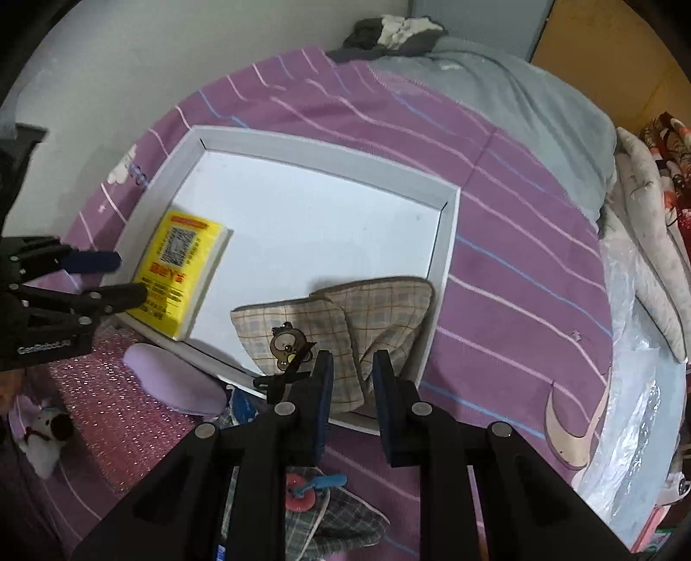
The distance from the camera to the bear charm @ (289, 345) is 14.7 cm.
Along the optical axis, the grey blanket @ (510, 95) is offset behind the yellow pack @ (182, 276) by 16.7 cm.
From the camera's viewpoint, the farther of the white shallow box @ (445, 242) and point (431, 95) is point (431, 95).
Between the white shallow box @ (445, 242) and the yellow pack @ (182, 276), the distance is 20.6 cm.
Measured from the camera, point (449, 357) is 18.5 cm away.
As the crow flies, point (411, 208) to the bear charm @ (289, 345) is 15.5 cm.
